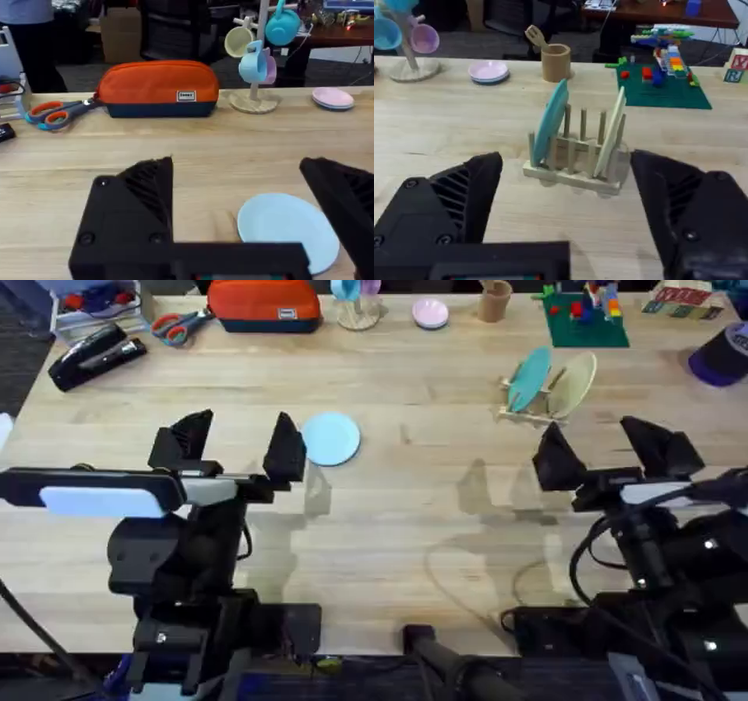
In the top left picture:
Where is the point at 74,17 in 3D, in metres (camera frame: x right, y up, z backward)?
(-1.179, 1.283, -2.925)

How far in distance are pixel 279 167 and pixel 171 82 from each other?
24.7 centimetres

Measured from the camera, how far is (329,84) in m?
2.699

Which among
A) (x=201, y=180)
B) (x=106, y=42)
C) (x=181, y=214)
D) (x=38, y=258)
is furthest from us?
(x=106, y=42)

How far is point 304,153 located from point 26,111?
0.529 meters

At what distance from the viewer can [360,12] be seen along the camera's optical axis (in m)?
1.570

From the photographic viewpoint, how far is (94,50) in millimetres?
3470

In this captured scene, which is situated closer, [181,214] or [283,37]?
[181,214]

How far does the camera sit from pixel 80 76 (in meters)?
2.846

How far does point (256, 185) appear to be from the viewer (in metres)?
0.415

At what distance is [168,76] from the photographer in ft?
1.752

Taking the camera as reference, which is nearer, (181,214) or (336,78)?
(181,214)

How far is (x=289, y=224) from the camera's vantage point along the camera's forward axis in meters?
0.356

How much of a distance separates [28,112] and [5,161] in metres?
0.135

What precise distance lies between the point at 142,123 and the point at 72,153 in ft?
0.465

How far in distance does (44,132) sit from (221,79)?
7.262 ft

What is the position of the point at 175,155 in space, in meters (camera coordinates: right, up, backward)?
(-0.019, -0.026, -0.467)

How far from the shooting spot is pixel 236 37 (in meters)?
0.550

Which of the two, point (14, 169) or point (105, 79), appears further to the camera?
point (105, 79)

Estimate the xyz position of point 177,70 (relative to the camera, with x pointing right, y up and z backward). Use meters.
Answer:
(-0.019, 0.131, -0.533)

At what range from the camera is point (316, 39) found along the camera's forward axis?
4.446ft

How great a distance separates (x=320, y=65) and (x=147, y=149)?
3.098 m

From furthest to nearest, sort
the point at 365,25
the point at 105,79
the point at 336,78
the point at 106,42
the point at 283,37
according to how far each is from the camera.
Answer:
the point at 106,42, the point at 336,78, the point at 365,25, the point at 105,79, the point at 283,37
